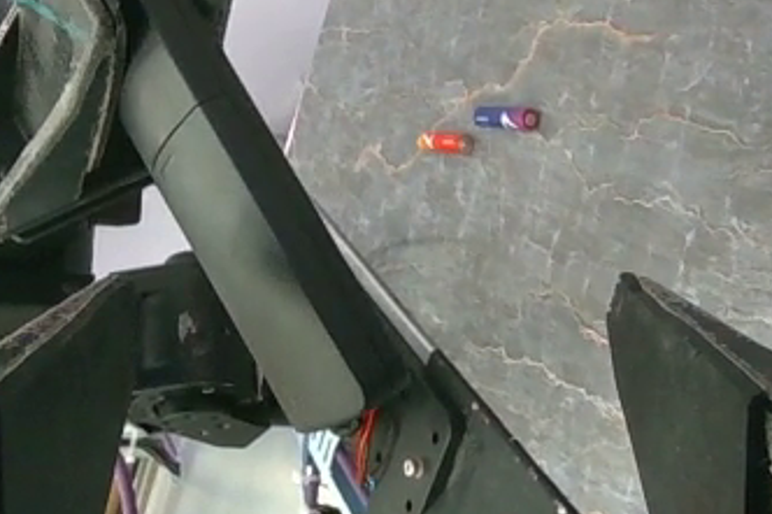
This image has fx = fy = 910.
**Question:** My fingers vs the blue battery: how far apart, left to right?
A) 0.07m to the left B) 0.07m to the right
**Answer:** B) 0.07m to the right

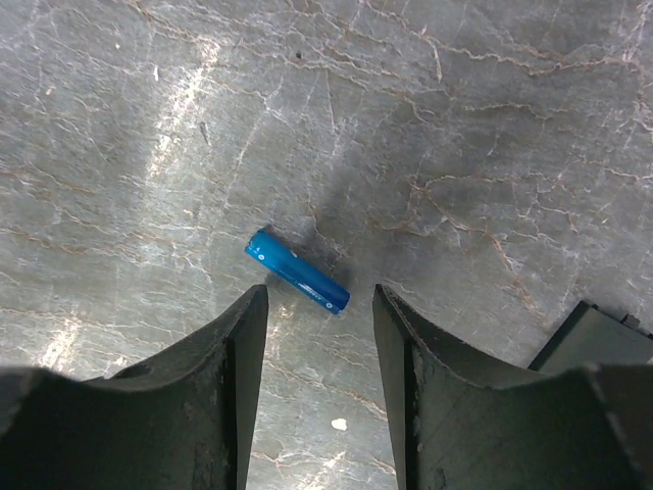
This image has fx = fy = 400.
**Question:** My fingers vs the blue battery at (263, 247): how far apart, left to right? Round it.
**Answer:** 0.02m to the left.

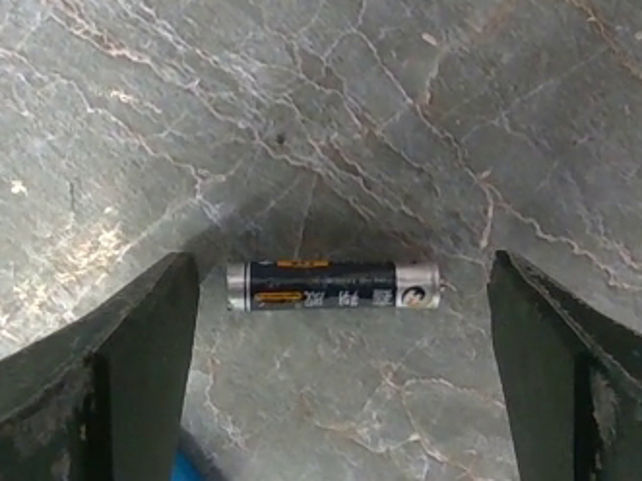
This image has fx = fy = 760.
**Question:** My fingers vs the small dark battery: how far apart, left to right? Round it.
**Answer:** 0.01m to the left.

